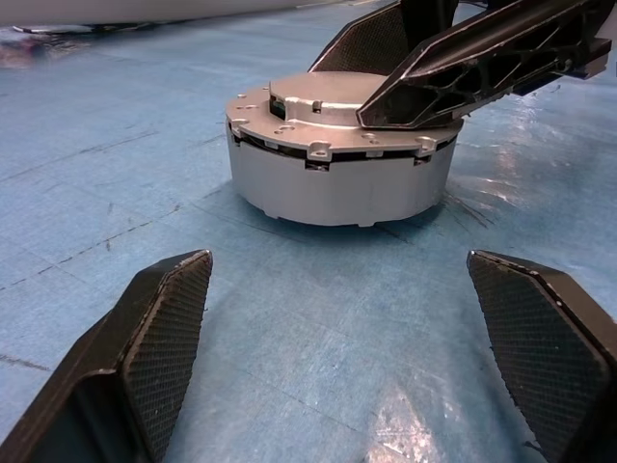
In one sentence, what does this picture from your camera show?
It shows a round silver-grey metal part on a worn blue surface, with a black gripper at its top and two more black gripper fingers in the foreground.

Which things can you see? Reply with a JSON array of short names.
["round silver-grey metal part", "black gripper at upper right", "black gripper finger at lower left", "black gripper finger at lower right", "scuffed blue surface", "pale object along the top edge"]

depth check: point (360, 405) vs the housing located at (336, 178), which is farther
housing located at (336, 178)

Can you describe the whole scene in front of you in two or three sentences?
A round, silver-grey metal part sits on a scuffed blue surface, with another black gripper reaching in from the upper right and touching its top. Two black fingers with textured inner pads, most likely my own gripper's, are open at the lower left and lower right. The surface has dark scratches and shiny patches, and a pale object runs along the top edge of the view.

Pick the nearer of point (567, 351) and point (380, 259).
point (567, 351)

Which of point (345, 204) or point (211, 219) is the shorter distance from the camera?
point (345, 204)

